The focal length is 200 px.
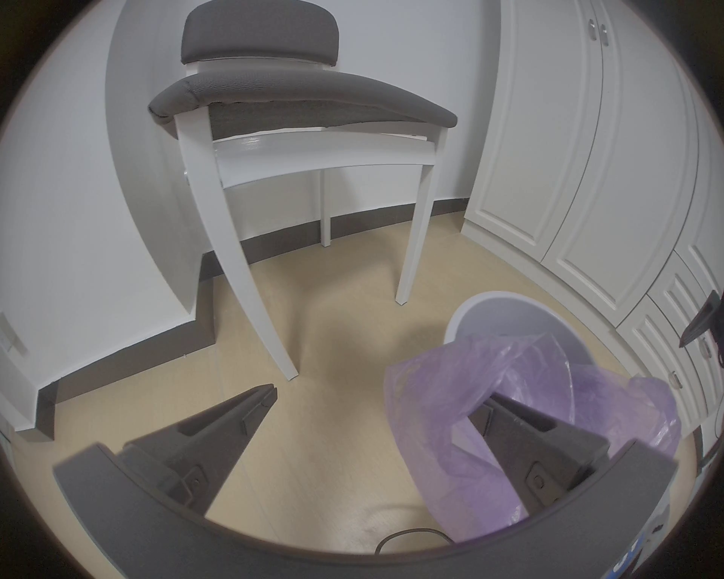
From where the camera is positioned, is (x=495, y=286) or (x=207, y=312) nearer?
(x=207, y=312)

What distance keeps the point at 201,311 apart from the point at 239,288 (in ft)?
1.046

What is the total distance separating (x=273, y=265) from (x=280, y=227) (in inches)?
5.15

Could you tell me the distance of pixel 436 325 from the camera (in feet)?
1.572

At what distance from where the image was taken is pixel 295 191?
1.866ft

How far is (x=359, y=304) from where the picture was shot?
1.704 ft

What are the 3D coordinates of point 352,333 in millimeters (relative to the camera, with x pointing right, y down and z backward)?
(-20, 100, -453)

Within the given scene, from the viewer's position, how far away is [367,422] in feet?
1.018

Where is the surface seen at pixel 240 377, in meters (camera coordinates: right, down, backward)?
(-0.254, 0.182, -0.348)

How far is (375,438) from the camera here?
0.289 meters

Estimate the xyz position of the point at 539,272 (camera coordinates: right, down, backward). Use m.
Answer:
(0.713, -0.073, -0.608)

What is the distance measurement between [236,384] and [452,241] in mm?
922

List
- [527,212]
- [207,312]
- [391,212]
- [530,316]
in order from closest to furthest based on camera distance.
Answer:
[530,316] < [207,312] < [527,212] < [391,212]

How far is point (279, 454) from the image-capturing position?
25.4 centimetres

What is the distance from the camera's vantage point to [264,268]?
0.605 metres

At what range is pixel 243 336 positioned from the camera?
0.420 meters

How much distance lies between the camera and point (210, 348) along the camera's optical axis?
385 mm

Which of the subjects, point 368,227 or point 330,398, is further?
point 368,227

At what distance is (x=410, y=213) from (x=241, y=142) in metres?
0.921

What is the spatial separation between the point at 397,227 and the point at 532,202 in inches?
22.69

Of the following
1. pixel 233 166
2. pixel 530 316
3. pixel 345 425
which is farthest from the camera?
pixel 345 425

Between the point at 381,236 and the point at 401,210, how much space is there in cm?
20.1

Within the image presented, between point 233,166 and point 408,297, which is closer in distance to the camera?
point 233,166
